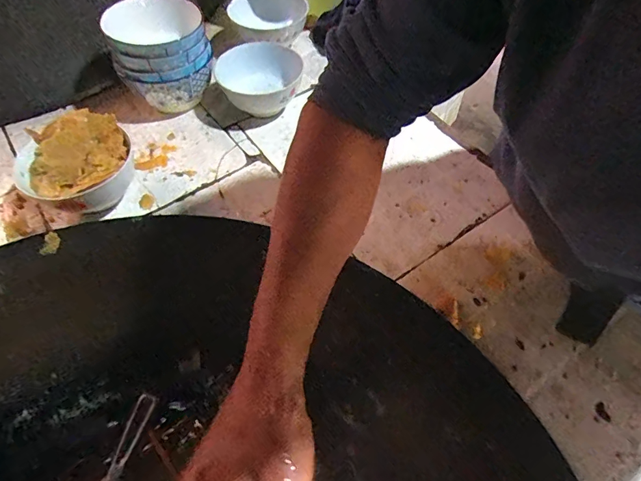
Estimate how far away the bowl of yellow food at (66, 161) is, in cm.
49.2
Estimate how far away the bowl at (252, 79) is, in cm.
59.7
